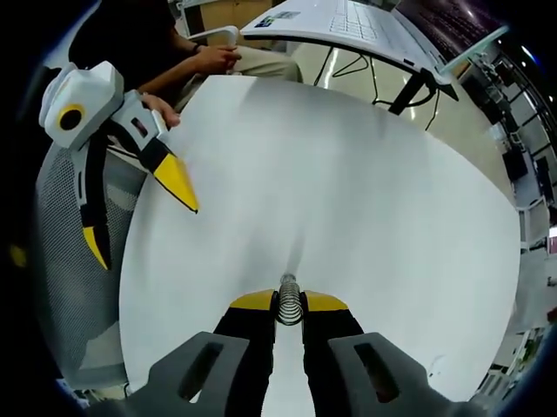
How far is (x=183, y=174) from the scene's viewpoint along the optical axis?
0.125 metres

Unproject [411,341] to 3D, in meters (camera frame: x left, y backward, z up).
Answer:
(-0.196, -0.182, -0.203)

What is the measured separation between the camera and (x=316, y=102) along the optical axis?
26.3cm

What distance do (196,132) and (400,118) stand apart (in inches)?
14.38

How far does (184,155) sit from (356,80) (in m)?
1.765

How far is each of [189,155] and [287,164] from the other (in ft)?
0.470

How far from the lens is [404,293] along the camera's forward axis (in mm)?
201

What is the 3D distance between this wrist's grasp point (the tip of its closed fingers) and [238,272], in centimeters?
9.5

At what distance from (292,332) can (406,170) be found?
0.284 m

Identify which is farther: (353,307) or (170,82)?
(170,82)

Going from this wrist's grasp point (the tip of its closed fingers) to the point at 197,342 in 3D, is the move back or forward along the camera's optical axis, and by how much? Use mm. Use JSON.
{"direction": "back", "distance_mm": 75}

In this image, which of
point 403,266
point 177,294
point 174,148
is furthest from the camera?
point 174,148

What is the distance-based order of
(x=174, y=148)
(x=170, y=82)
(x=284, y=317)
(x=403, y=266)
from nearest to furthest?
(x=284, y=317) → (x=403, y=266) → (x=174, y=148) → (x=170, y=82)

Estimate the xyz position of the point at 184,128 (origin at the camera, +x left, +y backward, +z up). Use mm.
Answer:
(164, -242, 136)

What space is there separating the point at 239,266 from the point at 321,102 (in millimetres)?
278

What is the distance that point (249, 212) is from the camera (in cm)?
21.7

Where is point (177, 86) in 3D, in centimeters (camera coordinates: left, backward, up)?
(32.0, -37.7, 37.2)

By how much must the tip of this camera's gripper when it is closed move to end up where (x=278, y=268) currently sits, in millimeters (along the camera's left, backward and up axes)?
(13, -79, -2)

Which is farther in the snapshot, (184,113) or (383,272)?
(184,113)

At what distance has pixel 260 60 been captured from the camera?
0.537m

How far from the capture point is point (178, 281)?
7.57 inches

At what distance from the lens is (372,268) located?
0.682ft

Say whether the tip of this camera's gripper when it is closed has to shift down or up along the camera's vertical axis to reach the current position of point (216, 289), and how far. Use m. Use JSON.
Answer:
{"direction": "down", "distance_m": 0.030}

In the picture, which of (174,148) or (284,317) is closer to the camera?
(284,317)

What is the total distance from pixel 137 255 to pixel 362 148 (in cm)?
36.7

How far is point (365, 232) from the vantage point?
218 mm

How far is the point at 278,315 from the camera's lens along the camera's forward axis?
0.311ft
